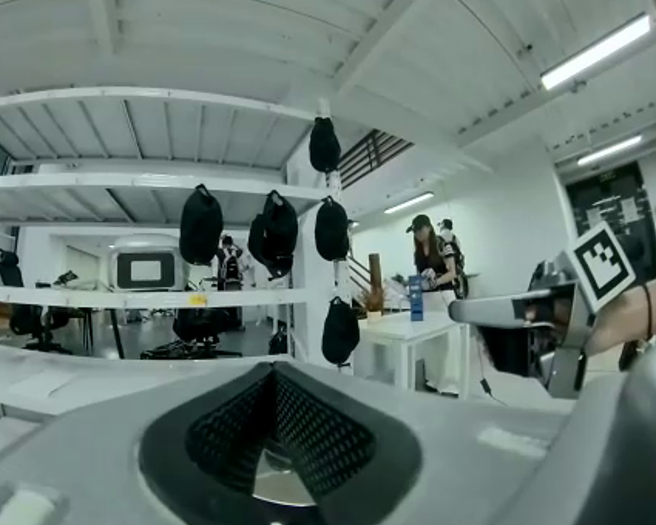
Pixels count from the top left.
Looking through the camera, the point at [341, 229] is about 3 feet away.
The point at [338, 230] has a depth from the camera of 3 feet.
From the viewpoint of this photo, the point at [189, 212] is 2 feet away.
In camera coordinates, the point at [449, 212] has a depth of 14 feet.
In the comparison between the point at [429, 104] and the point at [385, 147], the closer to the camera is the point at [429, 104].
